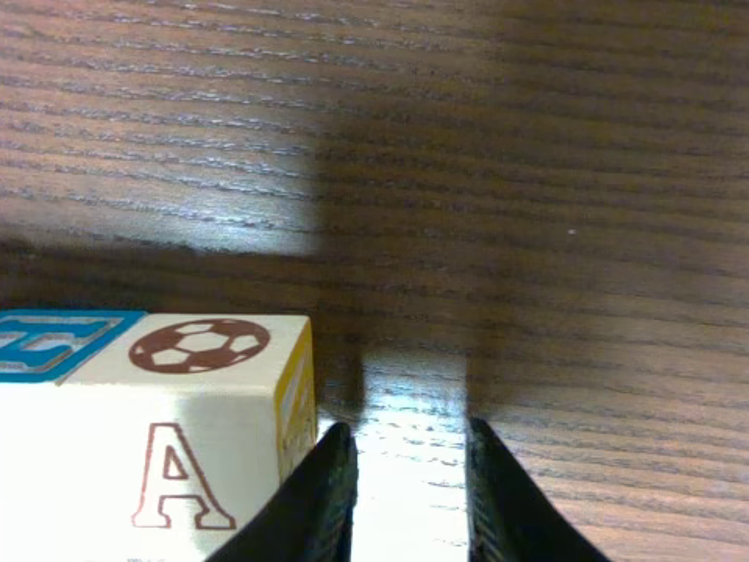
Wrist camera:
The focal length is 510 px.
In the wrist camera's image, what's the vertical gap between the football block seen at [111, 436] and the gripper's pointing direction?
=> up 2.4 centimetres
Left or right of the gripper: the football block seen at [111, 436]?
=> left
